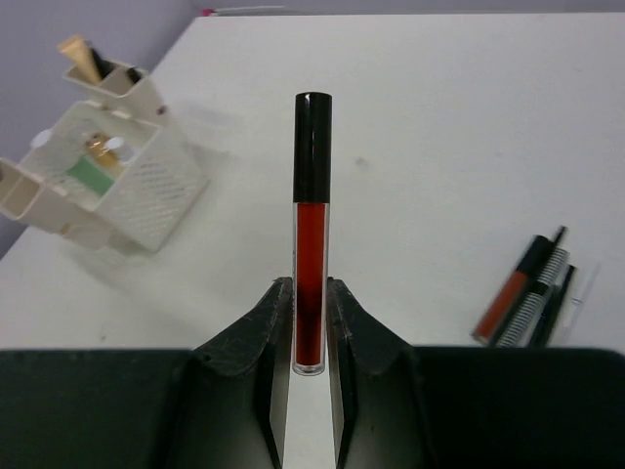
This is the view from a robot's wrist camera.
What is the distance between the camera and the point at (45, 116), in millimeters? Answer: 603 millimeters or so.
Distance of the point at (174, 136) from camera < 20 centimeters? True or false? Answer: false
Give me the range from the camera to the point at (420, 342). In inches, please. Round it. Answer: Somewhere near 12 inches.
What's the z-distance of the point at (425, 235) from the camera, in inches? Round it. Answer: Roughly 14 inches.
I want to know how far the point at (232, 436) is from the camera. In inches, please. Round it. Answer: Somewhere near 2 inches.
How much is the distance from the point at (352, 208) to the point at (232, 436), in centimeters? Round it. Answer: Estimated: 36 centimeters.
